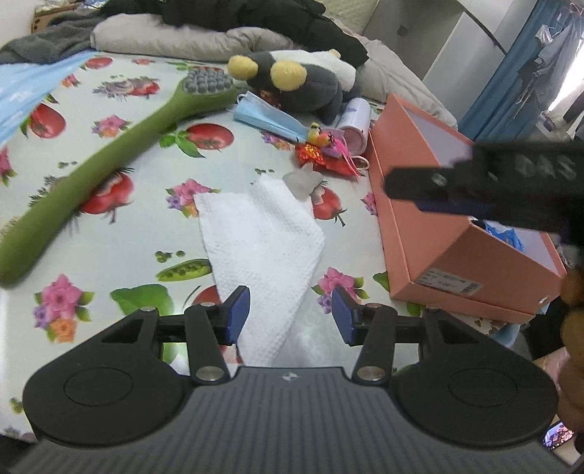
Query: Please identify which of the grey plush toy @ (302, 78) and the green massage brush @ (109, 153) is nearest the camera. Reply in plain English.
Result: The green massage brush, by the look of it.
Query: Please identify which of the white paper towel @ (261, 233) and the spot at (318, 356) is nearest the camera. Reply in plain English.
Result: The spot at (318, 356), by the look of it.
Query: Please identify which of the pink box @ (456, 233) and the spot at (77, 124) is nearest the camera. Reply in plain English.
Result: The pink box @ (456, 233), by the look of it.
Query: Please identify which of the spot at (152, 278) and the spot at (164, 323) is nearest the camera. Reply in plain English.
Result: The spot at (164, 323), by the look of it.
